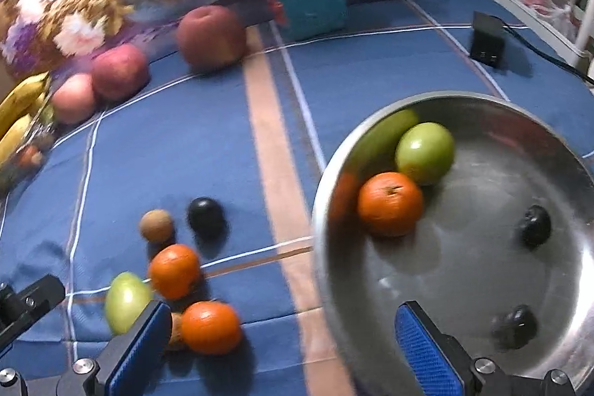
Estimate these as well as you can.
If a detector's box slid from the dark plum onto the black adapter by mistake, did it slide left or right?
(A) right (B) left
A
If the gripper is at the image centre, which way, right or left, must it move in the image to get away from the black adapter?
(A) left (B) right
A
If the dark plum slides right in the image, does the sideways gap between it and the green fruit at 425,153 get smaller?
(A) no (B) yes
B
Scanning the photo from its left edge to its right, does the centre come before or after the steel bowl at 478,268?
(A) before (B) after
A
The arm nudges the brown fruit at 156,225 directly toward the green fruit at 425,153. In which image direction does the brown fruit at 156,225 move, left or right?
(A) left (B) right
B
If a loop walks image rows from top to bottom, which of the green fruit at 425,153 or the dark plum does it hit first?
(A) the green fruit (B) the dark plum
A
